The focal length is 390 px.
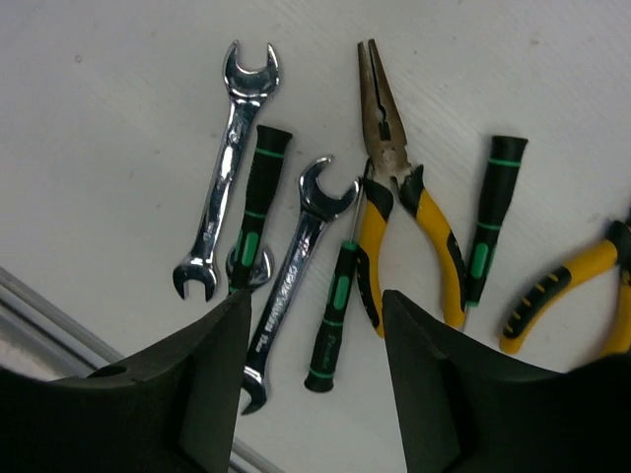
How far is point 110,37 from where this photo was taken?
21.0cm

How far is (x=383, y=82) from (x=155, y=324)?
20.7cm

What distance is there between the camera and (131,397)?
0.184ft

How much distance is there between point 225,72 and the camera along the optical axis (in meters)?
0.21

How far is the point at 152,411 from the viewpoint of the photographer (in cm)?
6.3

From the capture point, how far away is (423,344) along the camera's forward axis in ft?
0.30

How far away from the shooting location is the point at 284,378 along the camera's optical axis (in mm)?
261

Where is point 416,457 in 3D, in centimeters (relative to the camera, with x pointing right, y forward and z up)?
(2.5, 10.1, -5.7)

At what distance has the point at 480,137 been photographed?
21.0 centimetres

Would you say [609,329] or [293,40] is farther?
[609,329]

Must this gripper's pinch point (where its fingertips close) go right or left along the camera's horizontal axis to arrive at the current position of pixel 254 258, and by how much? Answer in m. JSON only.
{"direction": "left", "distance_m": 0.036}

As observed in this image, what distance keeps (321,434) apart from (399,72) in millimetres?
239

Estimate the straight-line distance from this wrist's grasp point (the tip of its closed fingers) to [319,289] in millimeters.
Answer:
93

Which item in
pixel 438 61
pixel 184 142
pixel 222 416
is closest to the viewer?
pixel 222 416

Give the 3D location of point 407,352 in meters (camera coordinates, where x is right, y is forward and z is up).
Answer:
(0.024, 0.107, -0.031)

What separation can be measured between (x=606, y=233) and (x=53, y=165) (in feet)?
1.07

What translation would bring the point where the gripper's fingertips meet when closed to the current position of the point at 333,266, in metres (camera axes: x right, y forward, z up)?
(0.010, 0.088, 0.007)

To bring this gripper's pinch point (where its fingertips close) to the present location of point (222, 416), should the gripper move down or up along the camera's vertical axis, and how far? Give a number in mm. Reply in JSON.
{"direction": "down", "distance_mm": 25}

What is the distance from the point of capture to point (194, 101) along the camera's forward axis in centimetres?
21.6

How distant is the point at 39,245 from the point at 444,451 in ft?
0.89

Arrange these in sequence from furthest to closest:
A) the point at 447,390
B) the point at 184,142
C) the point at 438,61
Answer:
the point at 184,142, the point at 438,61, the point at 447,390

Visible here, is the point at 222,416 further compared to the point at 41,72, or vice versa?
the point at 41,72

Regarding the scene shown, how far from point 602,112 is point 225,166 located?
0.21 m

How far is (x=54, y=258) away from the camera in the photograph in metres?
0.25

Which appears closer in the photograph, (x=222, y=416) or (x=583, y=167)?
(x=222, y=416)

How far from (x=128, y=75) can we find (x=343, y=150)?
0.417ft

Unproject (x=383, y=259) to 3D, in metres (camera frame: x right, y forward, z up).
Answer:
(0.037, 0.233, -0.012)
